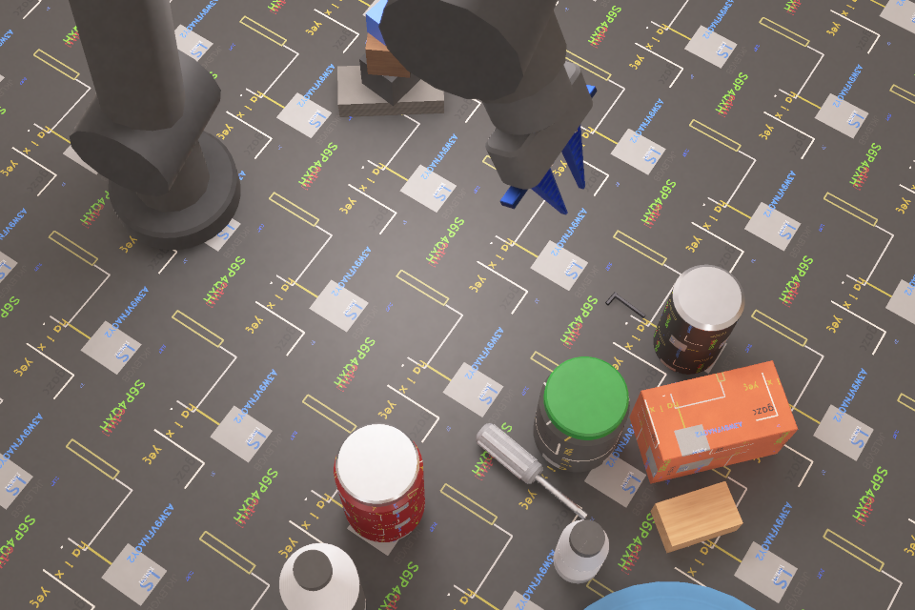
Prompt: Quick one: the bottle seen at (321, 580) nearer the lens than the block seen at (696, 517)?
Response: yes

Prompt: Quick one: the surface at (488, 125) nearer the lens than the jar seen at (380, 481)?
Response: no

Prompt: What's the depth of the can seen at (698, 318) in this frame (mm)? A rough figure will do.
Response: 1113

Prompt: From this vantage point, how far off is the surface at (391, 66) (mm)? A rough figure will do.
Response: 1257

